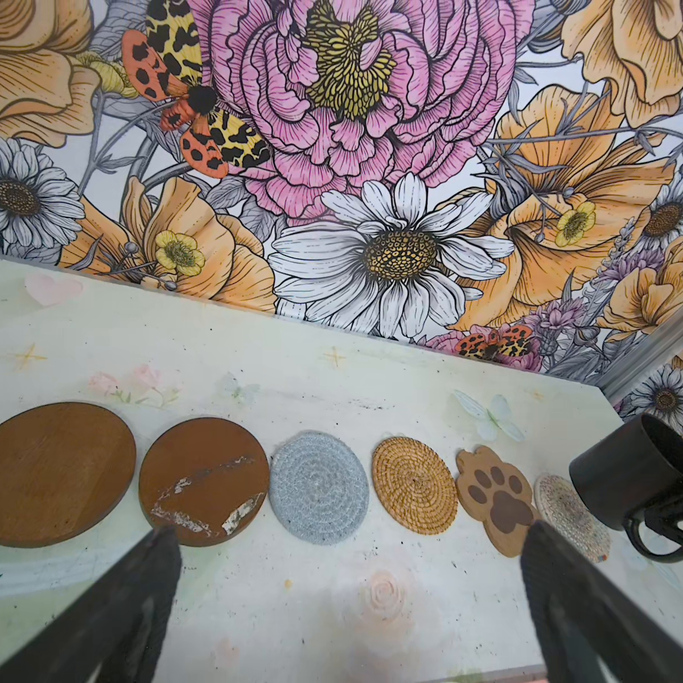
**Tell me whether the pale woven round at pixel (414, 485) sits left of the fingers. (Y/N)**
N

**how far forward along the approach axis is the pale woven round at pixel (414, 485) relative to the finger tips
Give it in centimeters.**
Around 24.7 cm to go.

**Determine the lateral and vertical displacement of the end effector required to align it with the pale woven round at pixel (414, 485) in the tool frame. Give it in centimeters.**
You'd move 7.2 cm right and 24.9 cm down.

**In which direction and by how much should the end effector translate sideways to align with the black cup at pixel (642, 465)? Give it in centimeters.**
Probably 28.8 cm right.

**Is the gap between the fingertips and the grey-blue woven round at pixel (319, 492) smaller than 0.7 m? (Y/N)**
Y

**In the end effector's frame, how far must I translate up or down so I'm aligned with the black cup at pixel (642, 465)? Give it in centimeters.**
It's 19.4 cm down in the gripper's frame.

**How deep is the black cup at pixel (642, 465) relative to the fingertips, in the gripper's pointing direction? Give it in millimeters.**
216 mm along the approach axis.

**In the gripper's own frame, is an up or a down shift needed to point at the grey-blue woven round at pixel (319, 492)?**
It's down in the gripper's frame.

